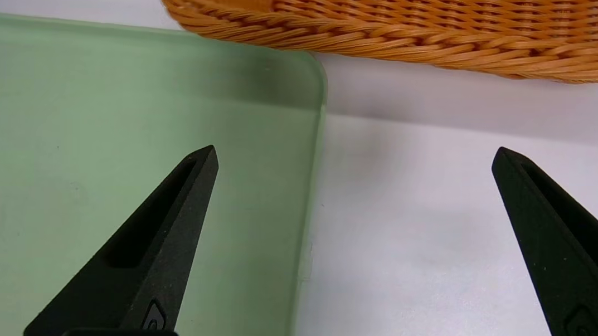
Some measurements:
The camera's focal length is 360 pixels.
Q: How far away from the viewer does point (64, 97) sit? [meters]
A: About 0.285m
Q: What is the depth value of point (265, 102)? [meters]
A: About 0.266m
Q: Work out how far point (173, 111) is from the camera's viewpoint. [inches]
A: About 10.7in
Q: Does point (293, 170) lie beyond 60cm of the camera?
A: No
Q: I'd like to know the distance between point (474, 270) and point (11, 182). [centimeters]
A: About 33.3cm
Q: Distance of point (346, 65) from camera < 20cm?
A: No
